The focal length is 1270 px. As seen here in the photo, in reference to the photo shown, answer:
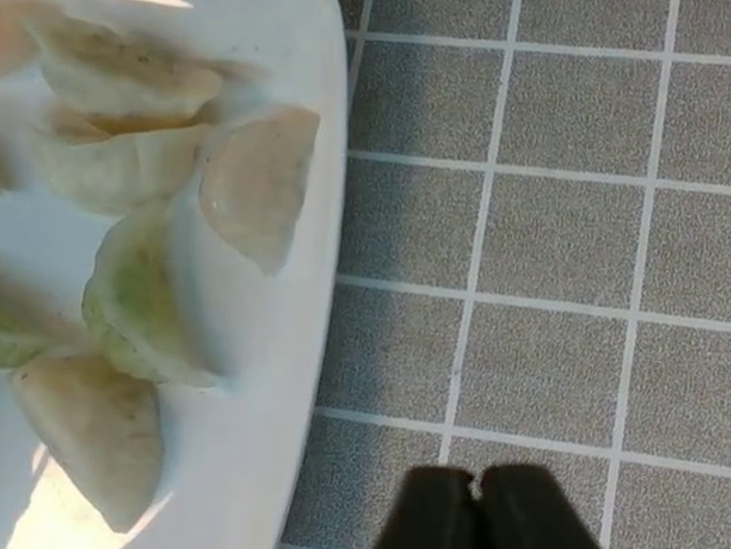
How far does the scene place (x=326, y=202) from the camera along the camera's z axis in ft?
1.238

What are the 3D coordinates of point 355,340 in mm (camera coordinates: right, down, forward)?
(-3, 20, 381)

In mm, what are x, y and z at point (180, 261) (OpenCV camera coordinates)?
(-57, -4, 397)

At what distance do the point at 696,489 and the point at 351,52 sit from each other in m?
0.172

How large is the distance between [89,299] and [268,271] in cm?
5.3

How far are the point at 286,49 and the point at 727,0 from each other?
135 millimetres

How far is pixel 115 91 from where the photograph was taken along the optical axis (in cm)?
39.3

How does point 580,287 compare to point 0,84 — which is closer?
point 580,287

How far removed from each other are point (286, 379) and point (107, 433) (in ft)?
0.176

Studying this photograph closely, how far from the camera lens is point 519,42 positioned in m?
0.391

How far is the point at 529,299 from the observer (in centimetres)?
37.0

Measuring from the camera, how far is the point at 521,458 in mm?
359

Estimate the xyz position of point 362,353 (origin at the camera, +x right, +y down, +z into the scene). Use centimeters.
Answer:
(-0.1, 2.3, 38.0)

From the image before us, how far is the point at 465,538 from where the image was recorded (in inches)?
3.92

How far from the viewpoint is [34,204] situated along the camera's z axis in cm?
41.4

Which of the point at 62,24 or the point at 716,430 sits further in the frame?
the point at 62,24

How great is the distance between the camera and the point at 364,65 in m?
0.404

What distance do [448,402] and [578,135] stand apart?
0.089 m

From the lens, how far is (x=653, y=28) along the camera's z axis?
0.381m

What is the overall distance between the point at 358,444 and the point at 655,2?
0.528 feet
